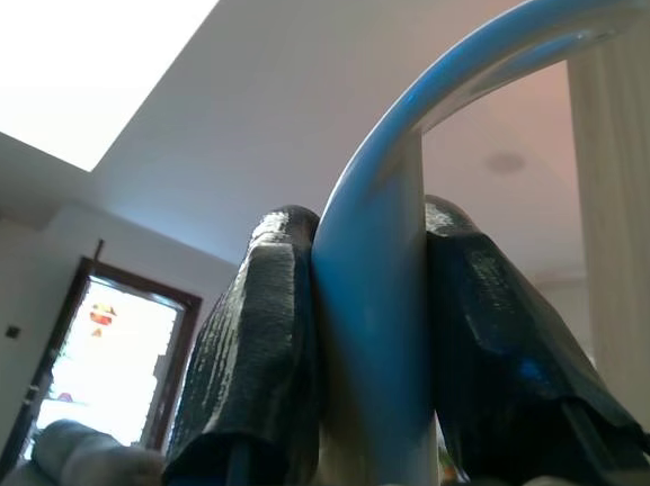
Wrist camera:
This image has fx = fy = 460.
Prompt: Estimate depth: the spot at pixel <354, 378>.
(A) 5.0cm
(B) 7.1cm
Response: B

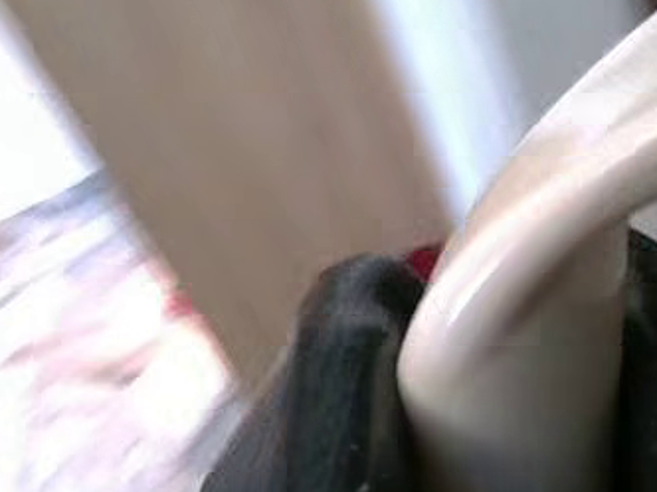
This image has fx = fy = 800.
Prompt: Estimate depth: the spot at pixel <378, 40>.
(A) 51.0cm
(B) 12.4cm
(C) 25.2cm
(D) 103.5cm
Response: D

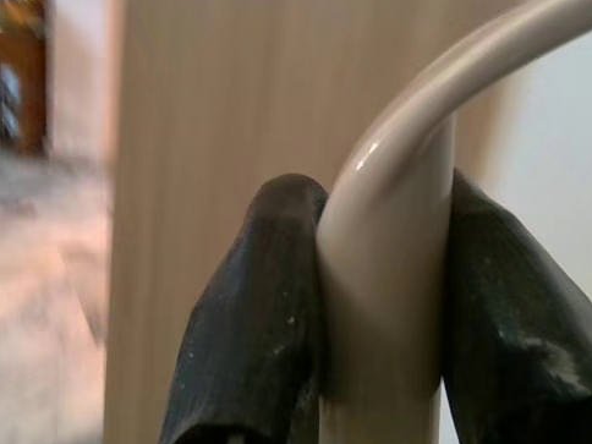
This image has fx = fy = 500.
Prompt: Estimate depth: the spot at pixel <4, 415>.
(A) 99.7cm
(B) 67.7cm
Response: A

